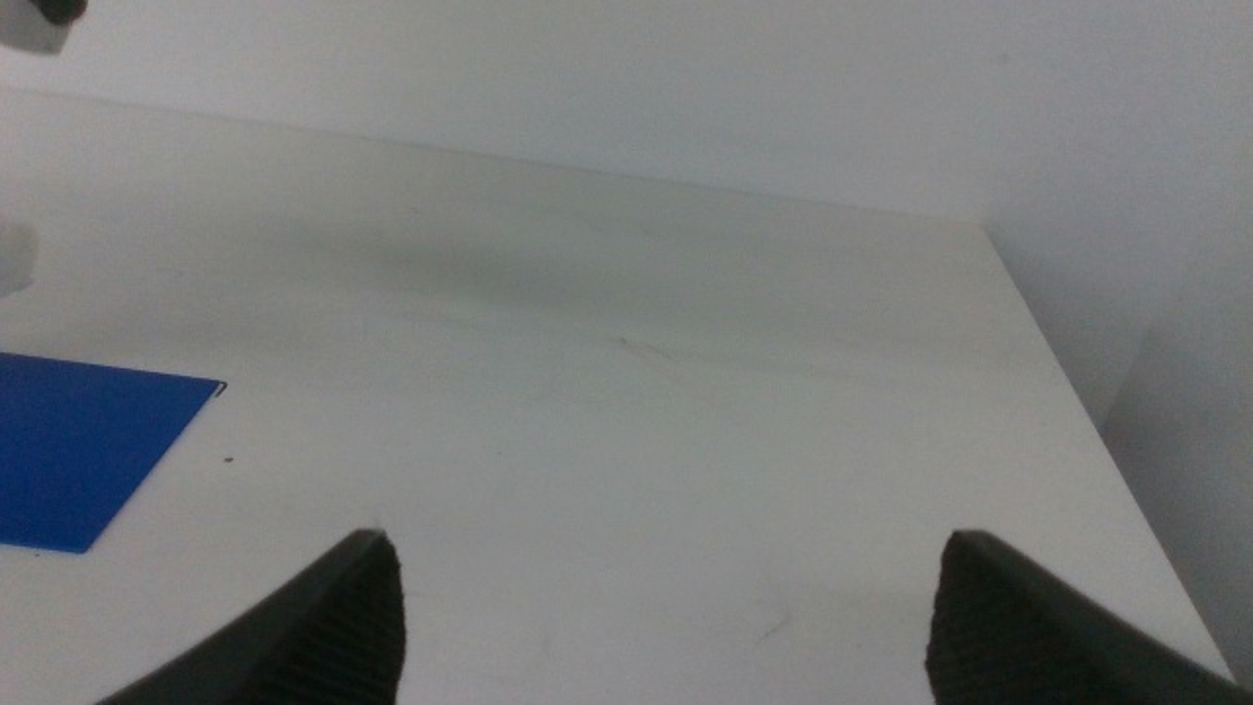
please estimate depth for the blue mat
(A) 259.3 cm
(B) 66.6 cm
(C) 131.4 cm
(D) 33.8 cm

(D) 33.8 cm

